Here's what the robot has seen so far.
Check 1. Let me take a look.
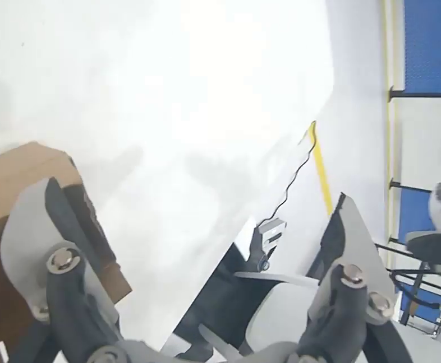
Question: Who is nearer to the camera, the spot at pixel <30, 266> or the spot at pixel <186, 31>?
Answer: spot at pixel <30, 266>

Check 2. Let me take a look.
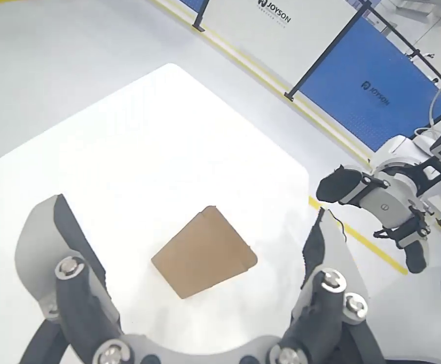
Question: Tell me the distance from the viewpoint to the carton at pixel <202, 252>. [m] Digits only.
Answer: 0.274

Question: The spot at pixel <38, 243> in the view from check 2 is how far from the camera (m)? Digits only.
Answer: 0.077

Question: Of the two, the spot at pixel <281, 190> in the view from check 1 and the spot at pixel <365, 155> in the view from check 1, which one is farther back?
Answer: spot at pixel <365, 155> in the view from check 1

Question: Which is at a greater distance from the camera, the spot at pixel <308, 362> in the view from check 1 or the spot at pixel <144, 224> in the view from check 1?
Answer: spot at pixel <144, 224> in the view from check 1

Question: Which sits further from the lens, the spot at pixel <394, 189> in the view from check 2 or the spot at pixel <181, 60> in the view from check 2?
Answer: spot at pixel <181, 60> in the view from check 2

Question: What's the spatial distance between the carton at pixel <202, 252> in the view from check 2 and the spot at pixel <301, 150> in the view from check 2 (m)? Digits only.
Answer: 2.326

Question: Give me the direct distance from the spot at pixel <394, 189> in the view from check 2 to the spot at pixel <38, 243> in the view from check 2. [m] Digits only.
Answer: 0.378

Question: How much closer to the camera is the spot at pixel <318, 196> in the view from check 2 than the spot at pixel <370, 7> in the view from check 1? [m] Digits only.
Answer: 1.856

